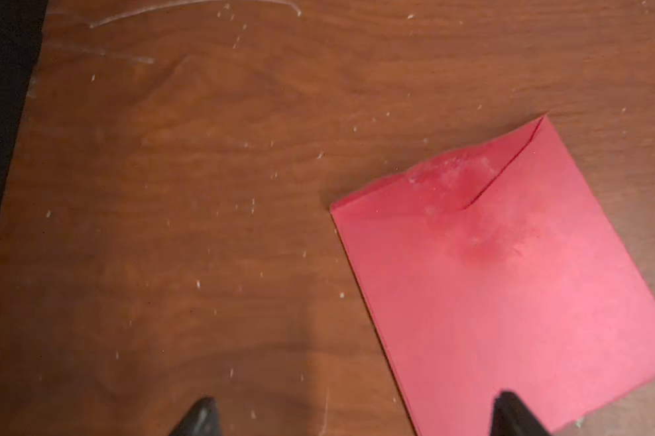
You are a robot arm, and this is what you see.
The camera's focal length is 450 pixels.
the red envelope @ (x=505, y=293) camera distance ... 191 mm
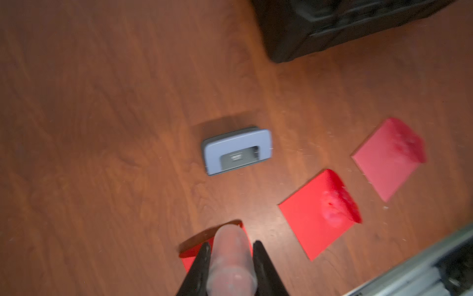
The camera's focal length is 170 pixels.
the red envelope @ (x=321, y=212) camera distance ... 308 mm
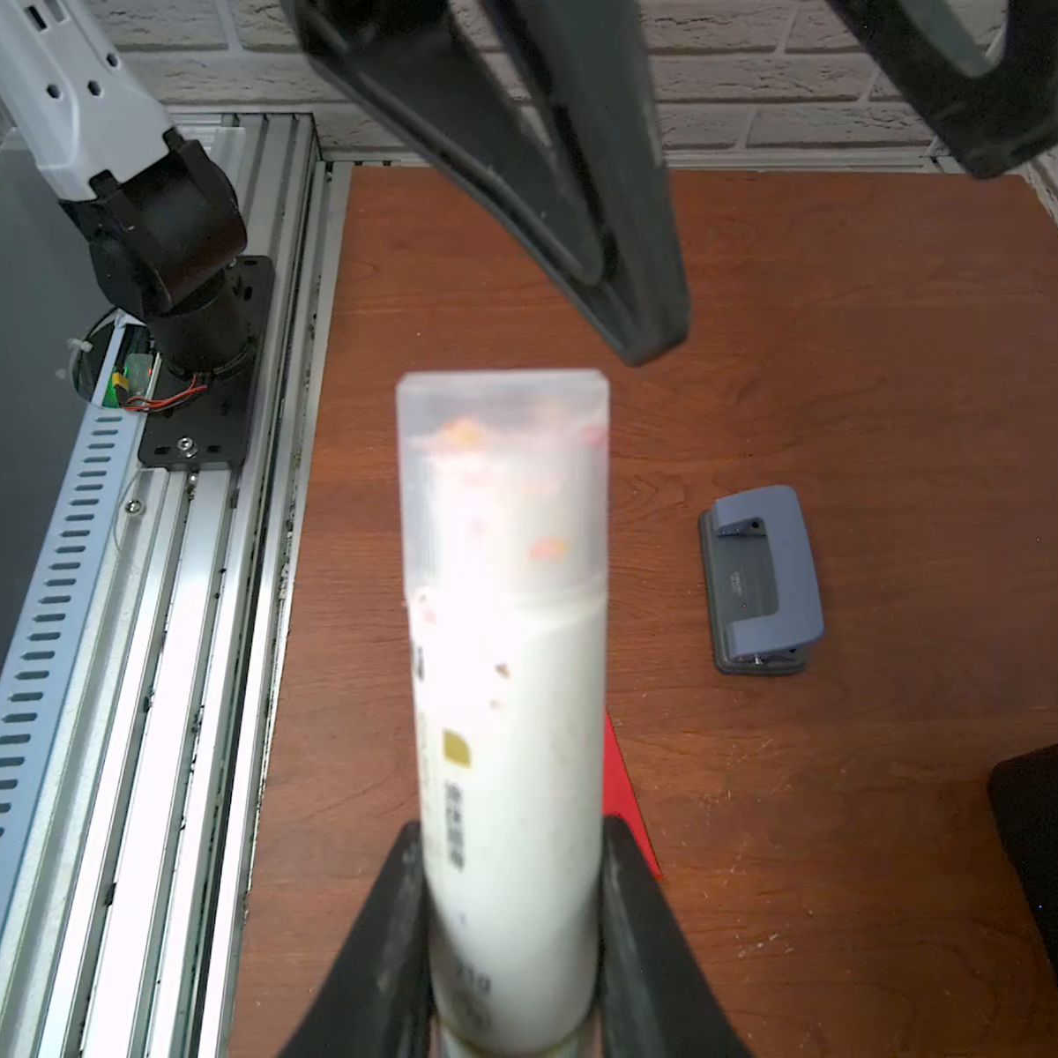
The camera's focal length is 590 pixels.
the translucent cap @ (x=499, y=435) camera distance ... 59 mm
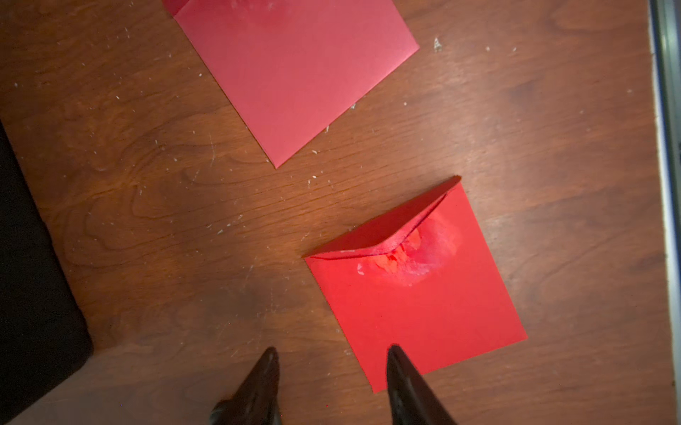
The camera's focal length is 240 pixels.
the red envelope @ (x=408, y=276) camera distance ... 166 mm
